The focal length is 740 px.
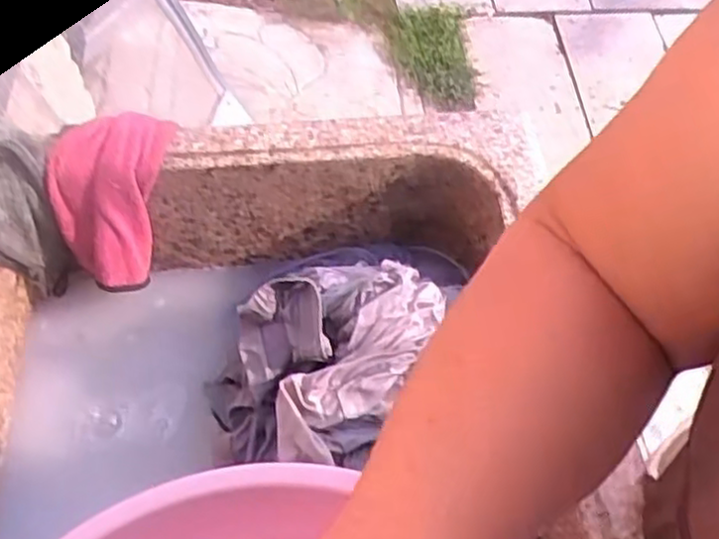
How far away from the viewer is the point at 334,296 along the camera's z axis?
59.7cm

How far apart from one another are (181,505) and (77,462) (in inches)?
11.44

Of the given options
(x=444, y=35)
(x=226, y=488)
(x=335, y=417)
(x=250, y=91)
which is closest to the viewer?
(x=226, y=488)

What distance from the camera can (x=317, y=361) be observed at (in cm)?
58.0

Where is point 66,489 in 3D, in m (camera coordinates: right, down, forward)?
(-0.259, 0.196, 0.657)

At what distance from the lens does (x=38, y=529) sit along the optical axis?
2.196 feet

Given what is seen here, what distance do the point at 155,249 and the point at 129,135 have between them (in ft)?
0.421

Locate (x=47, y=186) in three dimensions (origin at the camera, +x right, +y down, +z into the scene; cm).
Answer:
(-25.5, -6.8, 60.5)

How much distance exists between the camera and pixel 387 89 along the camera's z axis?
5.512 feet

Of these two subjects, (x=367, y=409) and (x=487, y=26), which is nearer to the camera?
(x=367, y=409)

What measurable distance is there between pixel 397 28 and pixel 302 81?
26.2 centimetres

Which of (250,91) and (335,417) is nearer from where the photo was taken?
(335,417)

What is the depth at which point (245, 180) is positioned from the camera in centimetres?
64.3

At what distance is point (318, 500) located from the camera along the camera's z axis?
0.400 metres

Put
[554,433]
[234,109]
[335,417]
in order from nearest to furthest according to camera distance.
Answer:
[554,433] < [335,417] < [234,109]

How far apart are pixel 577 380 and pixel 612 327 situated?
0.023m

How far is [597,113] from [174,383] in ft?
4.951

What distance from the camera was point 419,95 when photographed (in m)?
1.761

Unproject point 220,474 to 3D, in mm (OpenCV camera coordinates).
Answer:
(-76, 111, 404)

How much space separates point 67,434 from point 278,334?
0.219 meters

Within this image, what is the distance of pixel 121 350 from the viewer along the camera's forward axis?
0.698 metres

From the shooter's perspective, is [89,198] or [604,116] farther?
[604,116]

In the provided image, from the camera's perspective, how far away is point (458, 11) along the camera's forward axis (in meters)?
1.830
